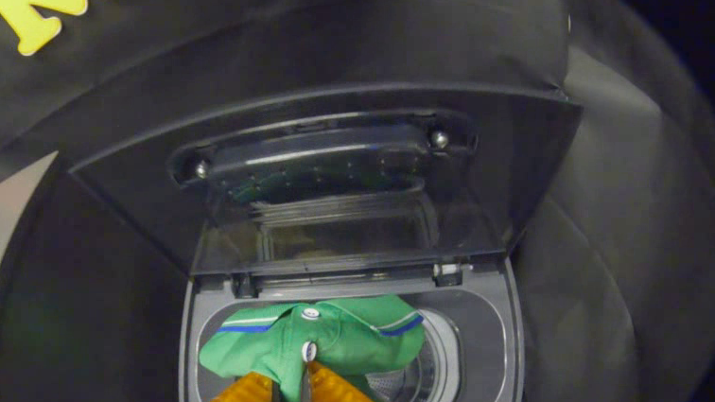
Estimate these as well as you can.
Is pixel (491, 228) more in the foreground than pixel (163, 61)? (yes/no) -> yes
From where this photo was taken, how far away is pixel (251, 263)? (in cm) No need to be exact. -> 30
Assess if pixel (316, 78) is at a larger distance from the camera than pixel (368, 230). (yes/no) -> yes
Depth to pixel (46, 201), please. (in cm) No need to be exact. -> 17
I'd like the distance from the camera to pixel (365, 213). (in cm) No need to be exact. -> 25
